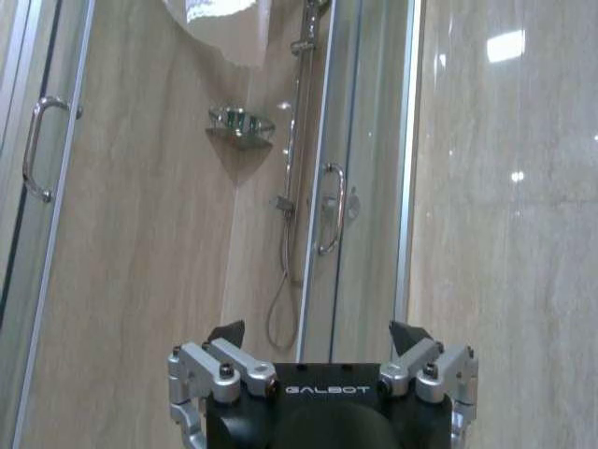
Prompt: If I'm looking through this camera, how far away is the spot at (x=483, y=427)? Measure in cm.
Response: It's 78.8 cm away.

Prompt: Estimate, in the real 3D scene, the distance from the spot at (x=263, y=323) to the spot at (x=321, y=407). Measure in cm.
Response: That's roughly 120.2 cm.

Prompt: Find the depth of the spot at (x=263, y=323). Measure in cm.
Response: Depth: 128.4 cm.

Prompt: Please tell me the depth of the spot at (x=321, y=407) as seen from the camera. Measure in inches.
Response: I'd estimate 4.7 in.

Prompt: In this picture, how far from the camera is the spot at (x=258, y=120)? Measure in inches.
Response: Its depth is about 55.9 in.

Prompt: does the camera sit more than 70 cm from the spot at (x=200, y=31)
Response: Nope.

